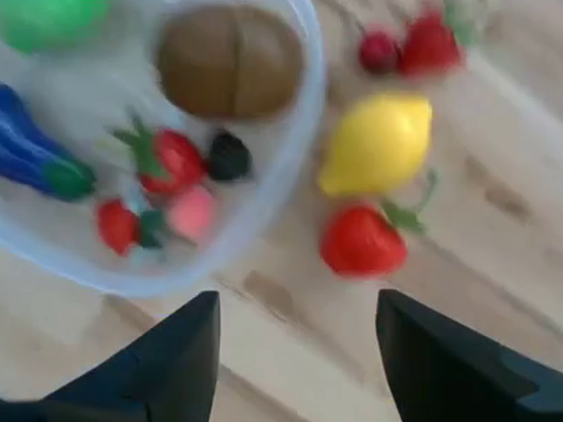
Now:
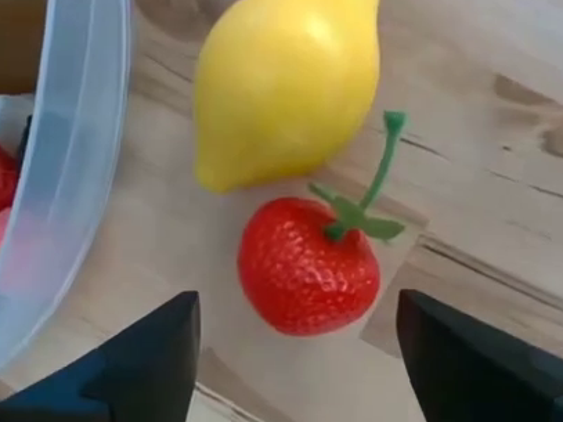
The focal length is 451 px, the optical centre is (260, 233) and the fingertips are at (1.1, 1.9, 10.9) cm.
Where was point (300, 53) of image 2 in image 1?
[396, 136]
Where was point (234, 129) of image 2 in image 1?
[352, 164]
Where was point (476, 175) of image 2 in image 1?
[451, 205]
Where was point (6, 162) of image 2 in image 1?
[200, 159]
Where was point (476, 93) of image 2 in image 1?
[458, 164]
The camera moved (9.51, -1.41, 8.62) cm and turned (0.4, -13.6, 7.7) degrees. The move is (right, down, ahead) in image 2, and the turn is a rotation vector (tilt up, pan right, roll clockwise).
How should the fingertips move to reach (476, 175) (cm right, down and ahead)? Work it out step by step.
Same point in image 1: (451, 205)
Lens distortion: small
With the camera's turn undone = (451, 205) rotated by (-0.4, 13.6, -7.7) degrees = (587, 167)
Disparity in x = 587 - 476 = 111 px
Pixels from centre = 587 - 260 = 327 px
Depth = (focal length * move right - pixels from centre * move ahead) / disparity = (451 * 9.51 - 327 * 8.62) / 111 = (4289.01 - 2818.74) / 111 = 1470.27 / 111 = 13.2 cm
Right of the camera = (x - centre x) * depth / focal length = (476 - 260) * 13.2 / 451 = 6.3 cm
Down from the camera = (y - centre y) * depth / focal length = (175 - 233) * 13.2 / 451 = -1.7 cm
Offset = (right, down, depth) - fingertips = (6.3, -1.7, 13.2) - (1.1, 1.9, 10.9) = (5.2, -3.6, 2.3) cm
Between the fingers? no
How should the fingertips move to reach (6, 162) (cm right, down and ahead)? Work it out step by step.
Same point in image 1: (200, 159)
Lens distortion: small
With the camera's turn undone = (200, 159) rotated by (-0.4, 13.6, -7.7) degrees = (298, 164)
Disparity in x = 298 - 6 = 292 px
Pixels from centre = 298 - 260 = 38 px
Depth = (focal length * move right - pixels from centre * move ahead) / disparity = (451 * 9.51 - 38 * 8.62) / 292 = (4289.01 - 327.56) / 292 = 3961.45 / 292 = 13.6 cm
Right of the camera = (x - centre x) * depth / focal length = (6 - 260) * 13.6 / 451 = -7.7 cm
Down from the camera = (y - centre y) * depth / focal length = (162 - 233) * 13.6 / 451 = -2.1 cm
Offset = (right, down, depth) - fingertips = (-7.7, -2.1, 13.6) - (1.1, 1.9, 10.9) = (-8.8, -4.0, 2.7) cm
Between the fingers? no
